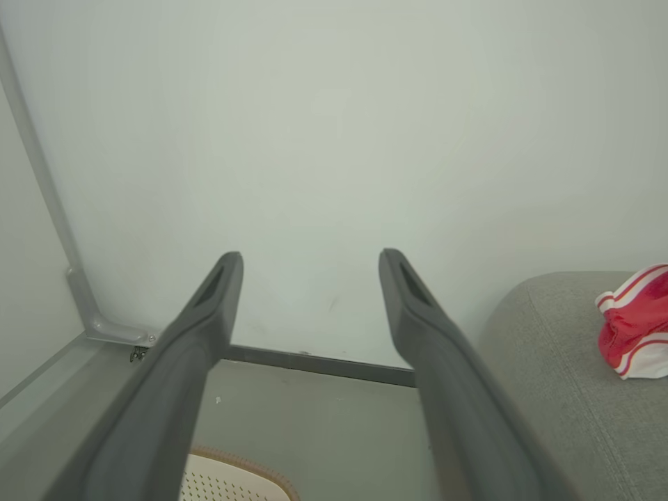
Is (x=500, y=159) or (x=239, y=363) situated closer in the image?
(x=500, y=159)

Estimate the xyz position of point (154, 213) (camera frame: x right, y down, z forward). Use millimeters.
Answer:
(-362, -76, 658)

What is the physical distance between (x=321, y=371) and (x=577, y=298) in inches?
20.05

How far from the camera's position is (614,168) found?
0.491 metres

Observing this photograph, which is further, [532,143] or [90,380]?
[90,380]

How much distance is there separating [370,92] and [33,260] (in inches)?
28.75

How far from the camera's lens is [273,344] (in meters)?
0.771

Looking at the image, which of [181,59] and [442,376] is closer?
[442,376]

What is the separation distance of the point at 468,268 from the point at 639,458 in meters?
0.354

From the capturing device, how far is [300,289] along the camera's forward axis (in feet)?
2.253

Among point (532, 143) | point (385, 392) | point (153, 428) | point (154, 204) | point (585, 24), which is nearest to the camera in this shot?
point (153, 428)

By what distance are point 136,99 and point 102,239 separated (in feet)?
1.091

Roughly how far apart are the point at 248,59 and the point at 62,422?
2.621 ft

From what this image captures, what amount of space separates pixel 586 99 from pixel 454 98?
158 mm

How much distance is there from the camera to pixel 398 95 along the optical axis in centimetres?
49.4

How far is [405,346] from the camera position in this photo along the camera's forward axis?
89 millimetres

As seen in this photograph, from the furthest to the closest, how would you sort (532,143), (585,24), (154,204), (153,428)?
(154,204), (532,143), (585,24), (153,428)

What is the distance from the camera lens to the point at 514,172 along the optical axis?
517 mm

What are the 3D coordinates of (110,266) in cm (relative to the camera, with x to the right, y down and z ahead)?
(-51.8, 3.6, 74.4)

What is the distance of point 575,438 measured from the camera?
1.041ft

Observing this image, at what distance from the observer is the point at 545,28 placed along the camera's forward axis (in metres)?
0.430

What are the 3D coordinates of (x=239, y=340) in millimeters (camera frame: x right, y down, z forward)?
(-219, 210, 784)

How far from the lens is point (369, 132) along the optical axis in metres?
0.524
